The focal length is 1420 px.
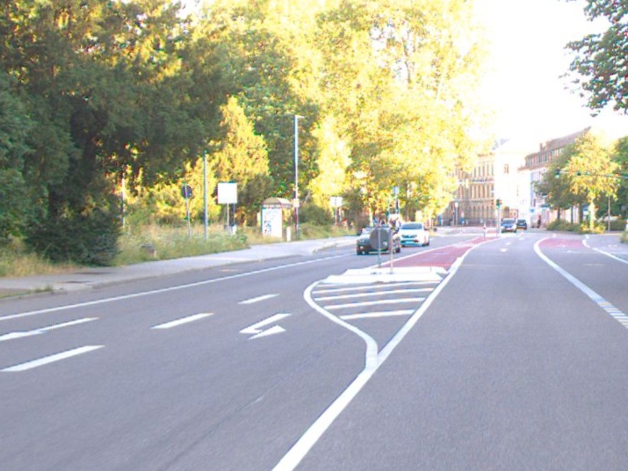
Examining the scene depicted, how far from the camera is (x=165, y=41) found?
46.2 m

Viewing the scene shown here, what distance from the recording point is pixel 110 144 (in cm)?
4645

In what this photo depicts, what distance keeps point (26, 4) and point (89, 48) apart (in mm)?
5432

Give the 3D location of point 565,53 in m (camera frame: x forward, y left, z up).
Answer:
(31.26, -5.58, 3.90)

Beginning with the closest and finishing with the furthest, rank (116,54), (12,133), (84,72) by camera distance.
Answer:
(12,133) < (84,72) < (116,54)

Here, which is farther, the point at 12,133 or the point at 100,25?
the point at 100,25

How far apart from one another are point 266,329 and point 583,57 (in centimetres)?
1400

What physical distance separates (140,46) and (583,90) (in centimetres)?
1866

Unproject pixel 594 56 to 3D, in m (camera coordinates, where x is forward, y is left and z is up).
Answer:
(29.99, -6.00, 3.67)

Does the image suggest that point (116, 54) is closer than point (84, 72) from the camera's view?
No

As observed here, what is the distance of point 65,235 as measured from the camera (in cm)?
4647

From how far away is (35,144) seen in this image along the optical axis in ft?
143

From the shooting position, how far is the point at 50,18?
43.9 meters

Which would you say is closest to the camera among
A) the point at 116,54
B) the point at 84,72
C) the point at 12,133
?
the point at 12,133

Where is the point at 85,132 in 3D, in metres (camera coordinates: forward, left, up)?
(46.69, 7.16, 3.14)

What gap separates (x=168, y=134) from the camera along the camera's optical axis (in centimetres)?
4328

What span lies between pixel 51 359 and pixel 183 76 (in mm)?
29390

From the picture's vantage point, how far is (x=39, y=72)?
45.2 meters

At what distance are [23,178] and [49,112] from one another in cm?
317

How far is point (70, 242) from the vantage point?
46.5m

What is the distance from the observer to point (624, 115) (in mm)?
32618

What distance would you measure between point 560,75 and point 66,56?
737 inches

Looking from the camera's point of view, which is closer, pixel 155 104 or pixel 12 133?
pixel 12 133
